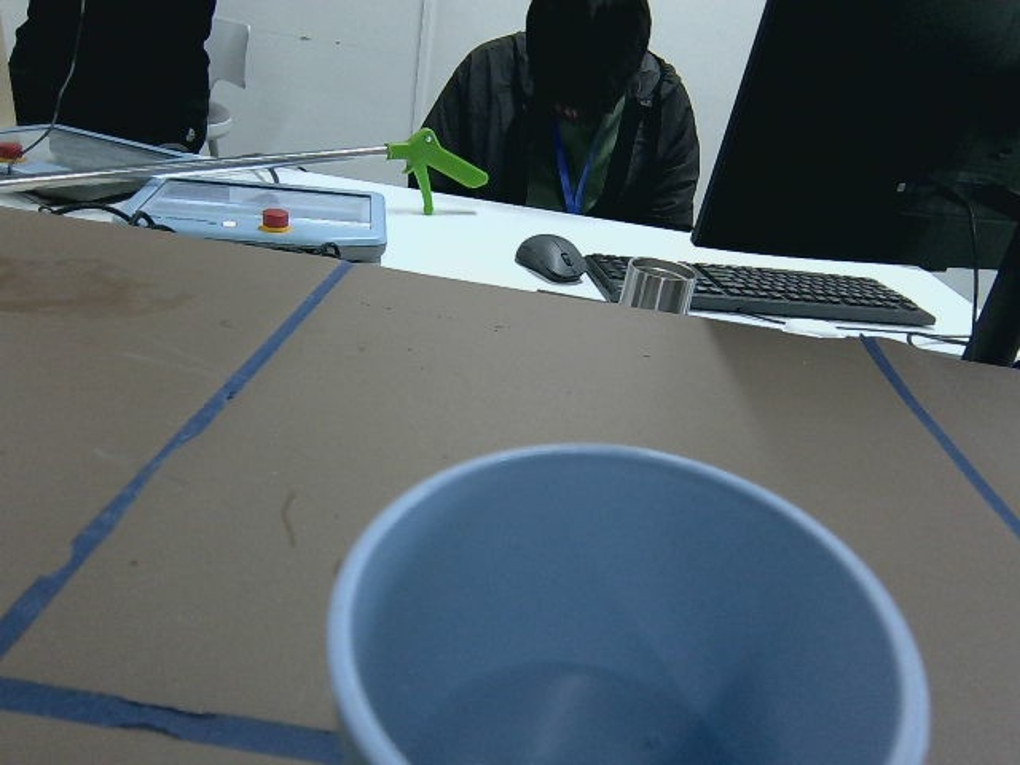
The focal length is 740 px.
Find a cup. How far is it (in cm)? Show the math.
Pixel: (660, 286)
Endpoints: (626, 280), (693, 291)
Size in pixels = sqrt((693 - 626)**2 + (291 - 280)**2) = 68 px
Actual size ~ 5.5 cm
Distance from the camera = focal length * actual size / size in pixels = 740 * 5.5 / 68 = 59.9 cm
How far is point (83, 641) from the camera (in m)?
0.23
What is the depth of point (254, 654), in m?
0.23
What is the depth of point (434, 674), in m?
0.19
